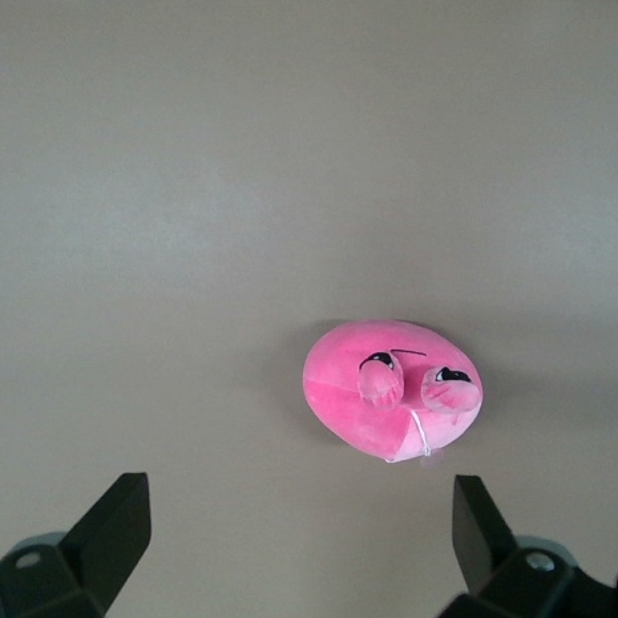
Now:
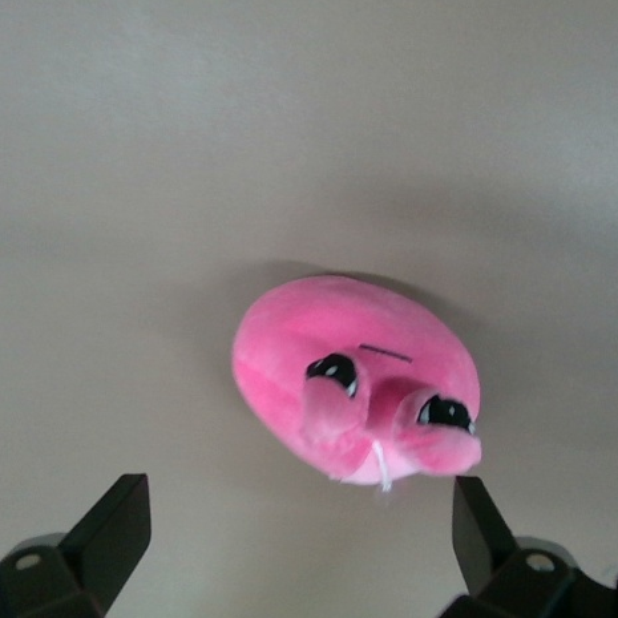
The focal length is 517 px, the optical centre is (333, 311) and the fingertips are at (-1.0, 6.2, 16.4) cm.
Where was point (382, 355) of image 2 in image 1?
[406, 353]
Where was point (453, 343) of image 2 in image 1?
[454, 347]
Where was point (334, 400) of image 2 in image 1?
[381, 369]
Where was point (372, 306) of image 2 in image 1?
[394, 327]
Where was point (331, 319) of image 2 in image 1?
[369, 338]
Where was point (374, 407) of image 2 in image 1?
[407, 384]
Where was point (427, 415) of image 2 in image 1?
[441, 376]
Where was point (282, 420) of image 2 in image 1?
[347, 415]
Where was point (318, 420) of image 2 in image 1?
[373, 382]
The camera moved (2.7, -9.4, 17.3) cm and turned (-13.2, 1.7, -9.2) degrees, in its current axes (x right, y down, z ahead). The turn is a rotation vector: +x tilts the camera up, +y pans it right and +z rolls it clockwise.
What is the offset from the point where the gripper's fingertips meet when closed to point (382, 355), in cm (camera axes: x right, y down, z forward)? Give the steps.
In image 1: (406, 353)
Lens distortion: small
With the camera's turn undone = (406, 353) rotated by (13.2, -1.7, 9.2) degrees = (393, 244)
Disparity in y = 244 - 355 = -111 px
Pixels from centre = 244 - 311 = -67 px
Depth = (focal length * move down - pixels from centre * move ahead) / disparity = (517 * (-9.4) - (-67) * 17.3) / (-111) = (-4859.8 - (-1159.1)) / (-111) = -3700.7 / (-111) = 33.3 cm
Right of the camera = (x - centre x) * depth / focal length = (382 - 333) * 33.3 / 517 = 3.2 cm
Down from the camera = (y - centre y) * depth / focal length = (355 - 311) * 33.3 / 517 = 2.8 cm
Offset = (right, down, depth) - fingertips = (3.2, 2.8, 33.3) - (-1.0, 6.2, 16.4) = (4.2, -3.4, 16.9) cm
Between the fingers? no
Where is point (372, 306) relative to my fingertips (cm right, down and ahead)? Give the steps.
In image 1: (394, 327)
Lens distortion: small
With the camera's turn undone = (394, 327) rotated by (13.2, -1.7, 9.2) degrees = (386, 216)
Disparity in y = 216 - 306 = -90 px
Pixels from centre = 216 - 311 = -95 px
Depth = (focal length * move down - pixels from centre * move ahead) / disparity = (517 * (-9.4) - (-95) * 17.3) / (-90) = (-4859.8 - (-1643.5)) / (-90) = -3216.3 / (-90) = 35.7 cm
Right of the camera = (x - centre x) * depth / focal length = (372 - 333) * 35.7 / 517 = 2.7 cm
Down from the camera = (y - centre y) * depth / focal length = (306 - 311) * 35.7 / 517 = -0.3 cm
Offset = (right, down, depth) - fingertips = (2.7, -0.3, 35.7) - (-1.0, 6.2, 16.4) = (3.7, -6.5, 19.3) cm
Between the fingers? no
